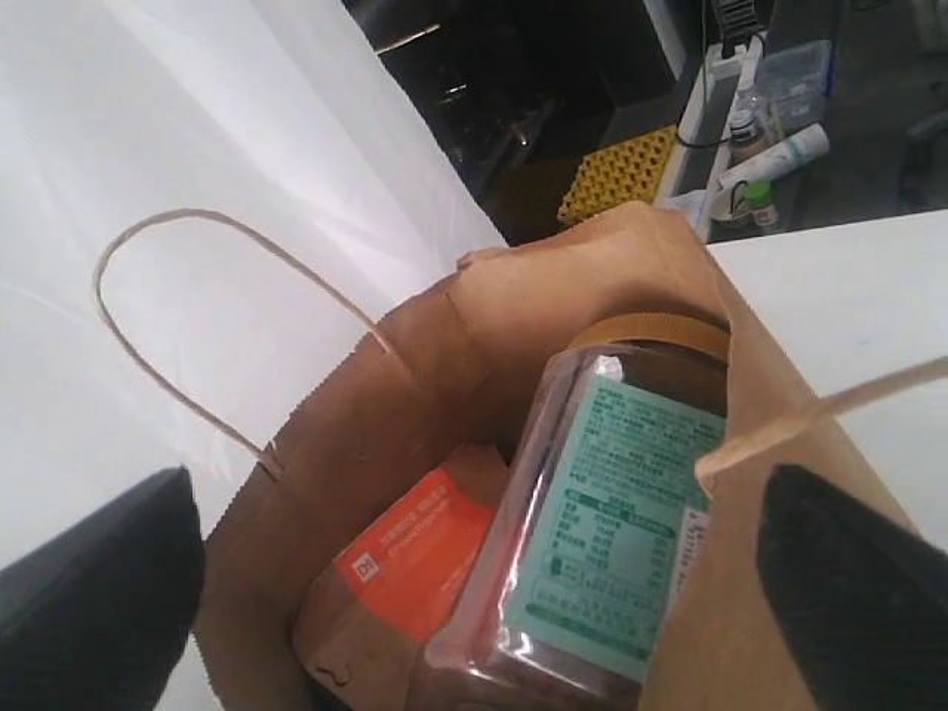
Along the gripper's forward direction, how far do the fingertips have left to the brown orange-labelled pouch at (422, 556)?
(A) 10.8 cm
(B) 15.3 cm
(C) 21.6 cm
B
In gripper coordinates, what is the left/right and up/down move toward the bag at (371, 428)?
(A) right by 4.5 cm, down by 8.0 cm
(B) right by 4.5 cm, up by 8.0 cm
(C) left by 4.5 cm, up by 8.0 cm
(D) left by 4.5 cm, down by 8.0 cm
D
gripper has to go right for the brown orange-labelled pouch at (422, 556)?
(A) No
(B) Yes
A
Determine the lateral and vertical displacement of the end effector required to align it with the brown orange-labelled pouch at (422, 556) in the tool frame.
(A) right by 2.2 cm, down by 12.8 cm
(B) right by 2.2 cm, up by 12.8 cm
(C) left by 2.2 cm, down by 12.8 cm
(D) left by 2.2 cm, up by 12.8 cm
C
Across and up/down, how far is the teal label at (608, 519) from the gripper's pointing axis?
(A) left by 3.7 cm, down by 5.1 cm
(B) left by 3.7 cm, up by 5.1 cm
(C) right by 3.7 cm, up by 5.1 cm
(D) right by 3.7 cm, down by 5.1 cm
D
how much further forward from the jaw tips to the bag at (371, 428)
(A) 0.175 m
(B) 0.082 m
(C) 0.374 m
A
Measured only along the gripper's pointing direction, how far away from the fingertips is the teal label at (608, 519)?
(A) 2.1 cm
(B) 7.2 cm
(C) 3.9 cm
B
